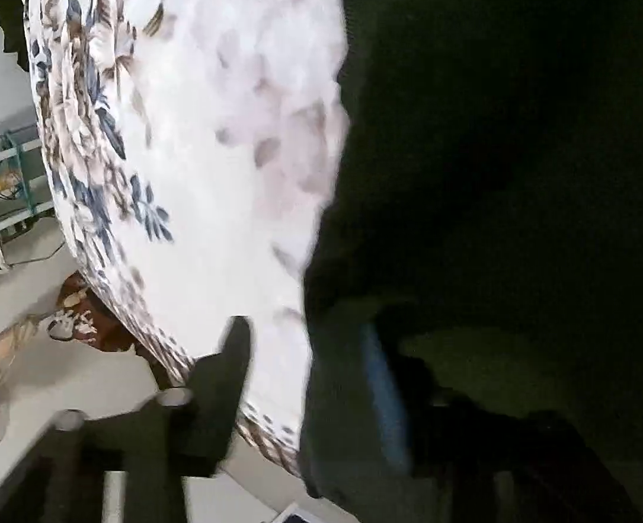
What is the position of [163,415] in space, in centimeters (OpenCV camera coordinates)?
(-3.5, 3.6, 7.1)

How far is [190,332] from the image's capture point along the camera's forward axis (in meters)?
0.319

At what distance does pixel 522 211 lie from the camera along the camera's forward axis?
0.103 meters

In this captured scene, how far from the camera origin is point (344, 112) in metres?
0.140

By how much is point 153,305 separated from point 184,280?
0.099m

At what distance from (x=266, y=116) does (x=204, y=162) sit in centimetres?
5.7

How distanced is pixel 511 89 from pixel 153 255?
29.4cm

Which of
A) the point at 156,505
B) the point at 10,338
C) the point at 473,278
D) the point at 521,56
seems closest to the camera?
the point at 156,505

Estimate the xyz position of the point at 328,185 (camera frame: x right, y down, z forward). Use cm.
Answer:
(0.3, -3.4, 16.1)

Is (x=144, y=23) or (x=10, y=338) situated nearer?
(x=144, y=23)

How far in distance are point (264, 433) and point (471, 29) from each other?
36.2 cm

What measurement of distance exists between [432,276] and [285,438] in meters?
0.255

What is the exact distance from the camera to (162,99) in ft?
0.628

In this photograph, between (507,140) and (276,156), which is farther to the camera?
(276,156)

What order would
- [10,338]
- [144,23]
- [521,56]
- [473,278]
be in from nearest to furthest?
[521,56]
[473,278]
[144,23]
[10,338]

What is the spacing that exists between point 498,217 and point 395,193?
3.6 cm

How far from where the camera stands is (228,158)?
18.6 cm

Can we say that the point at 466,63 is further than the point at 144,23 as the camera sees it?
No

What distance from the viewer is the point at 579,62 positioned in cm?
7.3

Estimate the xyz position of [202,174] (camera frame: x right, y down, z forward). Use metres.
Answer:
(-0.070, -0.051, 0.203)

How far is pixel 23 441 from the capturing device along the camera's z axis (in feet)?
4.580

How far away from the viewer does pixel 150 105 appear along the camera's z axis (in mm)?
201

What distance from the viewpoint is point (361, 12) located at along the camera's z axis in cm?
10.7
